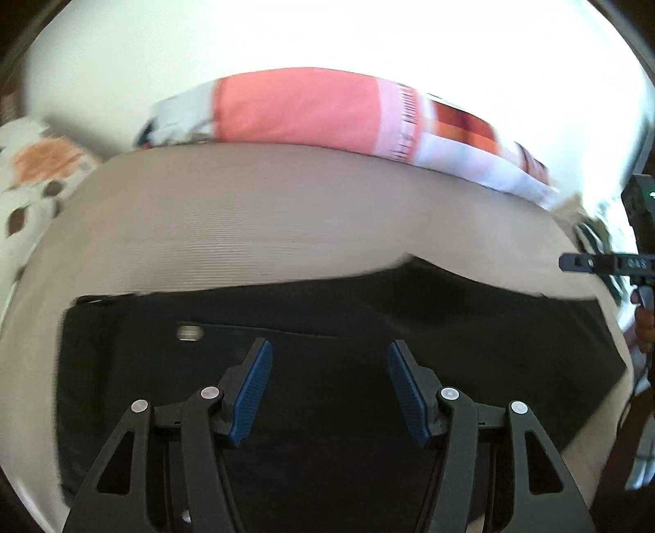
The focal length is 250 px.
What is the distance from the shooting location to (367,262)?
232 millimetres

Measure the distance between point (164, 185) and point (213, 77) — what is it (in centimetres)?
27.9

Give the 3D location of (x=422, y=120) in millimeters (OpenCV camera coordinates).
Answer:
(169, -281, 366)

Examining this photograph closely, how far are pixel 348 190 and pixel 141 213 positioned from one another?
10.20 inches

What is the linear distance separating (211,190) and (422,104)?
38.6 cm

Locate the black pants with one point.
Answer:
[327,393]

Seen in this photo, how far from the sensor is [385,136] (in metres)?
0.392

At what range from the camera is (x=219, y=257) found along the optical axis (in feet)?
0.676

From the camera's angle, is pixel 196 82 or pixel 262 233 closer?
pixel 262 233

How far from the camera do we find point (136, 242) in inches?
7.80

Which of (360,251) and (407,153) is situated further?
(407,153)

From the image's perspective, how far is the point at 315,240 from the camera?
240 mm

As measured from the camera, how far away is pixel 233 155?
331 millimetres

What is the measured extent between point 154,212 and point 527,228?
615mm

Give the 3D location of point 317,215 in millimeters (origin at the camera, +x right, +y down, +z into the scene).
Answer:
(-12, -67, 266)

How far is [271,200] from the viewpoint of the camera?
10.62 inches

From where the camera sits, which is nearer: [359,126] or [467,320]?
[467,320]

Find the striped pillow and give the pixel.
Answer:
[310, 111]

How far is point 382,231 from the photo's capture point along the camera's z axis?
268 millimetres
